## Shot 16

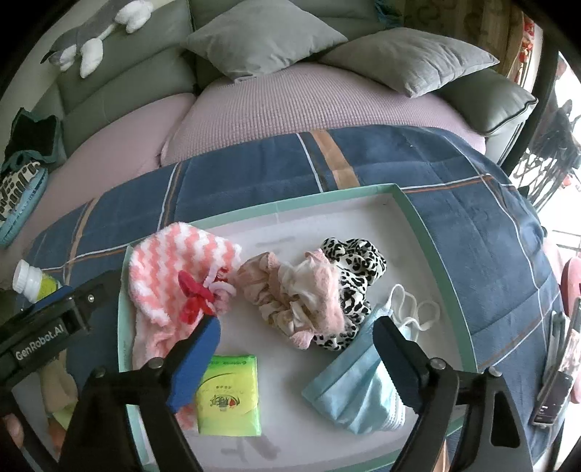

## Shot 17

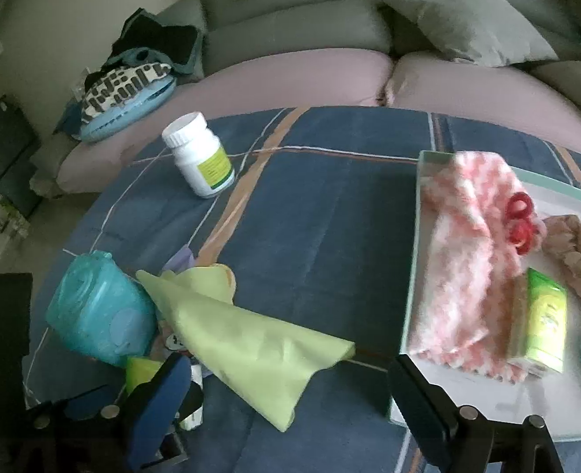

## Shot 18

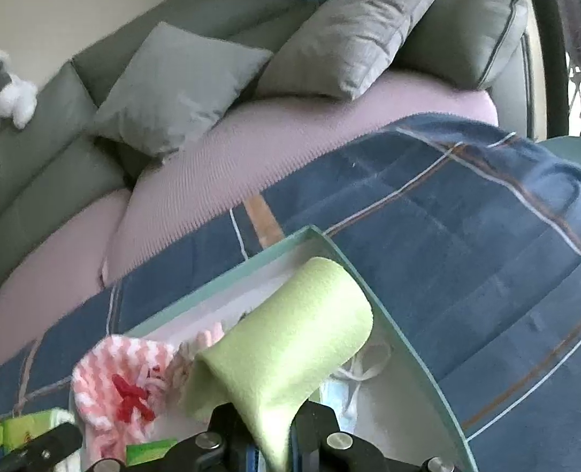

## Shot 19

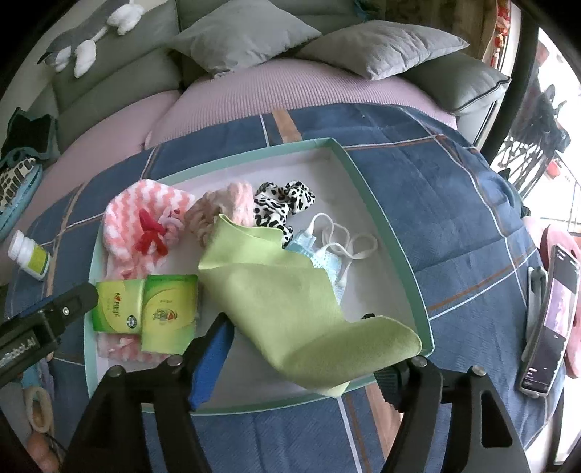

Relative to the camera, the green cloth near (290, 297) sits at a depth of 11 cm.
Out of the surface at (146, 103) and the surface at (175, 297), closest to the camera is the surface at (175, 297).
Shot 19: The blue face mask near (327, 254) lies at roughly 17 cm from the camera.
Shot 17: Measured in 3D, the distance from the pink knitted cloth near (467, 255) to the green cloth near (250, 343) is 15 cm.
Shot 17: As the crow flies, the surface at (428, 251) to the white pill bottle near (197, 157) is 24 cm.
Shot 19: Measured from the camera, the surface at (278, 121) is 30 cm away.
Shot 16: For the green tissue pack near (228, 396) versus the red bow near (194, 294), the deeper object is the red bow.
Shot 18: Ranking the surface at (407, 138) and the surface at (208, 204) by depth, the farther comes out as the surface at (208, 204).
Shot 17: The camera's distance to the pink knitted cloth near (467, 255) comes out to 15 cm.
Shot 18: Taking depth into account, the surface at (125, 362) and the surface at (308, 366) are 23 cm apart.
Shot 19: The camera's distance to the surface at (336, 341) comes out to 9 cm.
